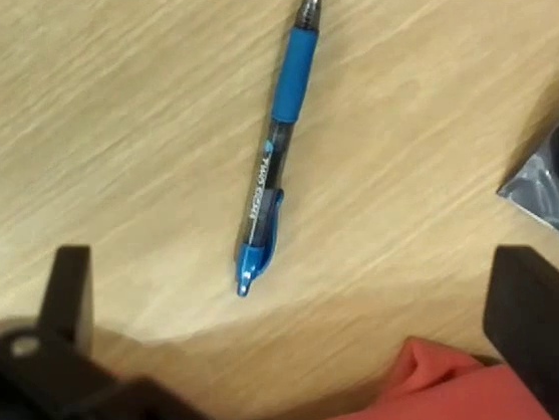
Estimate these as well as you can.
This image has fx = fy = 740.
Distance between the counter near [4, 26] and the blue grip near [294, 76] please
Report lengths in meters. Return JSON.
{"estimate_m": 0.114}
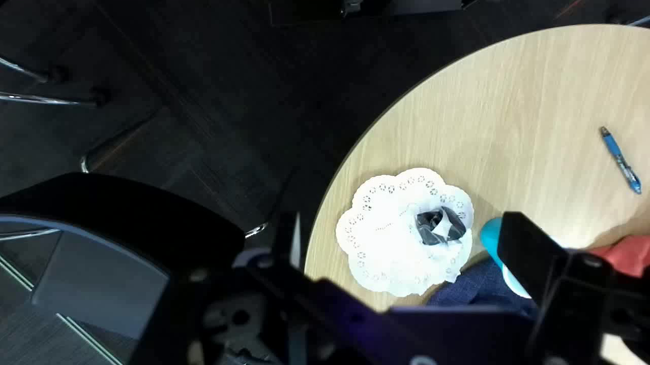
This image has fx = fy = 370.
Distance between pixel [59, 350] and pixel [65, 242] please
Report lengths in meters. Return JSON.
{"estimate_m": 1.110}
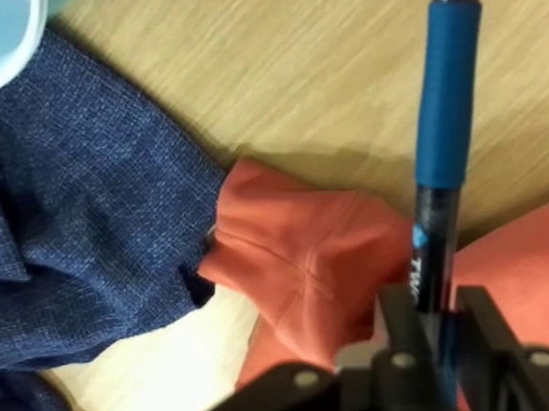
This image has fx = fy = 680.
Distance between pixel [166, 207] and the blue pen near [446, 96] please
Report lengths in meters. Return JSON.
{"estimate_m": 0.285}
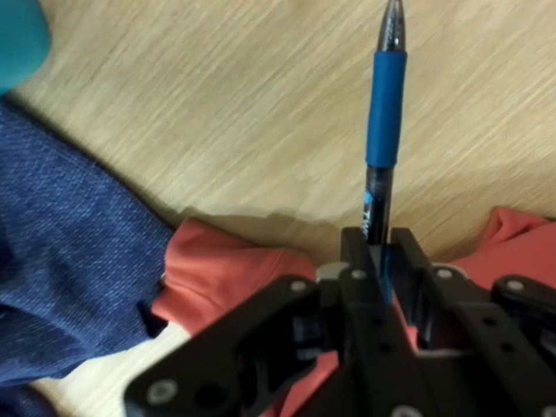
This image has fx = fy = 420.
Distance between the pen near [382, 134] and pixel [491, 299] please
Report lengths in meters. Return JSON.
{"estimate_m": 0.064}
